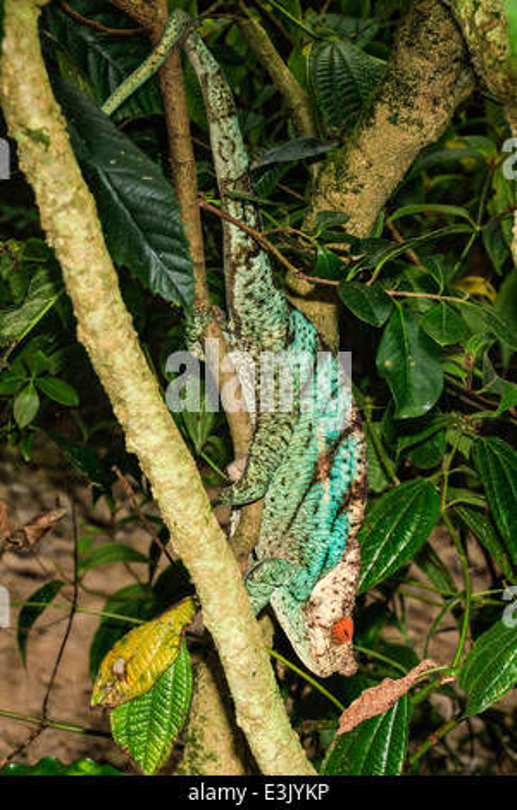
Query: Tell me the distance between the camera and the green leaf at (130, 200).
Result: Around 618mm
Query: Which is closer to the camera if you compare the point at (259, 369) and the yellow leaf at (142, 657)?
Result: The yellow leaf at (142, 657)
Query: what depth is the small green leaflet at (155, 717) at
Result: Around 731mm
Query: When you look at this picture and think about how far things are from the camera, which would you say is nearer, the point at (347, 438) or the point at (174, 457)?
Result: The point at (174, 457)
